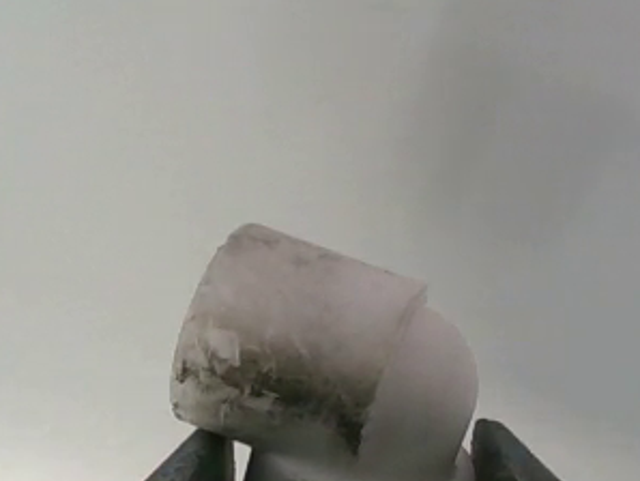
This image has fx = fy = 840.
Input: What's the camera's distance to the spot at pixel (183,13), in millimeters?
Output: It's roughly 228 millimeters from the lens.
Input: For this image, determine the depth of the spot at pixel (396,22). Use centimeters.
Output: Depth: 22.3 centimeters.
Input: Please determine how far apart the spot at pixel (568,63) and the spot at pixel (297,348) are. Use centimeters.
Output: My estimate is 13.4 centimeters.
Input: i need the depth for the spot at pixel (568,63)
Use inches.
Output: Its depth is about 8.6 inches.
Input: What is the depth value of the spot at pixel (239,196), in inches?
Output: Close to 8.8 inches.
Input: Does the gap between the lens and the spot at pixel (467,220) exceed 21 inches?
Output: No.
